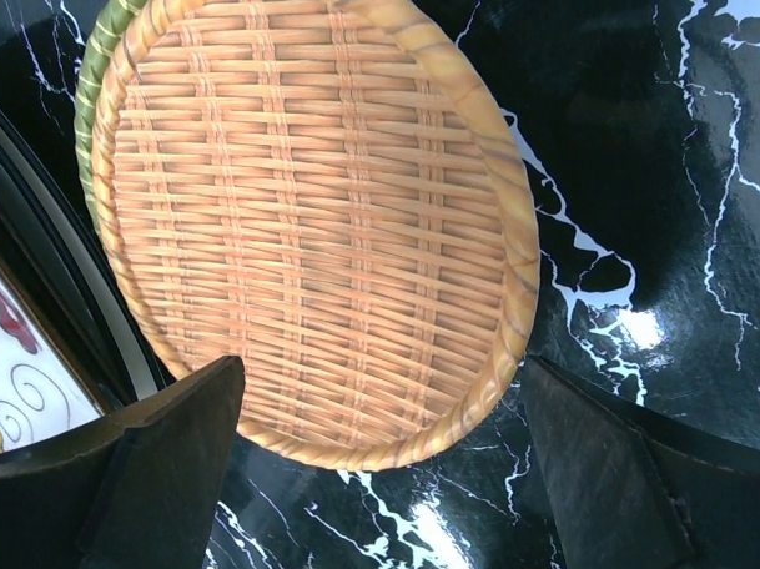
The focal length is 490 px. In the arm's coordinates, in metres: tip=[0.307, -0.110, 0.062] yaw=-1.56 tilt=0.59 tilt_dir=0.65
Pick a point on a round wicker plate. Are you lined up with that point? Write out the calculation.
Round wicker plate: pixel (313, 199)
Where the gripper would land: (411, 330)
Gap right in the image ~ -0.043 m
Gap up in the image ~ 0.041 m
Image right, in the arm's axes = (cos(yaw), sin(yaw)) = (cos(-1.56), sin(-1.56)) = (0.011, -1.000)
Image up, in the arm's axes = (-sin(yaw), cos(yaw)) = (1.000, 0.011)
Move = gap right * image right + gap up * image up = -0.043 * (0.011, -1.000) + 0.041 * (1.000, 0.011) = (0.041, 0.043) m
New position = tip + move = (0.307, -0.110) + (0.041, 0.043) = (0.348, -0.067) m
Distance to move = sqrt(0.041**2 + 0.043**2) = 0.059 m
Lined up (within 0.02 m)? 0.059 >= 0.02, so no
